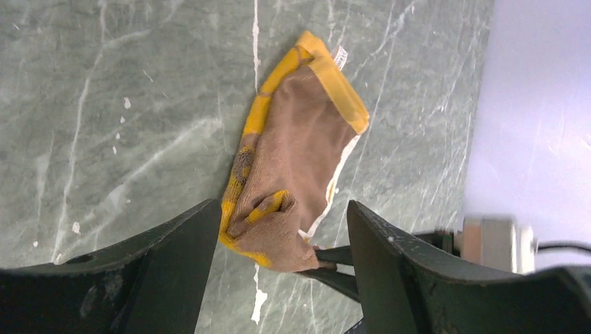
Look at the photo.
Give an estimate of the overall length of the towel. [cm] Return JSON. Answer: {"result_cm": 19.2}
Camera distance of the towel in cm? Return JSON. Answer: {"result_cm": 27.8}
